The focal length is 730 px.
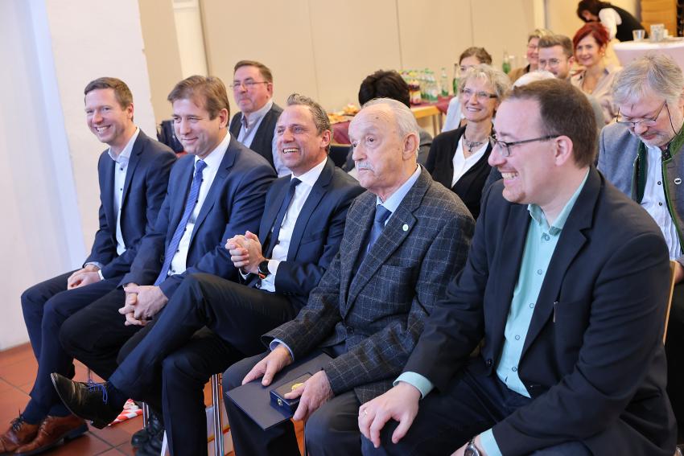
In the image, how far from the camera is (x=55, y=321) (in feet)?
10.5

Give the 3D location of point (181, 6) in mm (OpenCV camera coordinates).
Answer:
(-1315, -1812, 5988)

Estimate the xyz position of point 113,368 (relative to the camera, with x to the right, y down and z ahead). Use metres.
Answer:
(-0.97, 0.60, 3.10)

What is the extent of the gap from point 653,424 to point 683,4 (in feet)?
31.3

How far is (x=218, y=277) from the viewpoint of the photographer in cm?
263

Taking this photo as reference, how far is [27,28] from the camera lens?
170 inches

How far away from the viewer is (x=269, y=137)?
4.51 meters

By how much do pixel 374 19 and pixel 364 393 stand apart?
5.97m

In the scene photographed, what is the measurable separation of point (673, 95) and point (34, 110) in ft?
11.7

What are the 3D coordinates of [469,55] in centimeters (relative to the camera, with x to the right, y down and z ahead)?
(91, -124, 524)

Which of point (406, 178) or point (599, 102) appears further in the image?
point (599, 102)

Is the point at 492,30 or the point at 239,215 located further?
the point at 492,30

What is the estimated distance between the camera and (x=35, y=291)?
3.51m

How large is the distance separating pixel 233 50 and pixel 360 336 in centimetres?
446

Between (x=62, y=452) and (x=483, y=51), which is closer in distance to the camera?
(x=62, y=452)

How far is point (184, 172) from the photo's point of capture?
3328 millimetres

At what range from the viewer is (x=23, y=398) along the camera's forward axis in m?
3.73

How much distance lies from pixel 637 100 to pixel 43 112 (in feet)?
11.3

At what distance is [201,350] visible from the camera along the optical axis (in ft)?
8.60

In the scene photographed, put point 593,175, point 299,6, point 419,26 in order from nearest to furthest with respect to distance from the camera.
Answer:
point 593,175 < point 299,6 < point 419,26

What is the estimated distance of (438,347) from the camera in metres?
1.98

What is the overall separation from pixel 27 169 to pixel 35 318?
1313 mm

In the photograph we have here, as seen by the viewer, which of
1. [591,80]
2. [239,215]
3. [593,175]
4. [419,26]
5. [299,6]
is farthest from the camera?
[419,26]
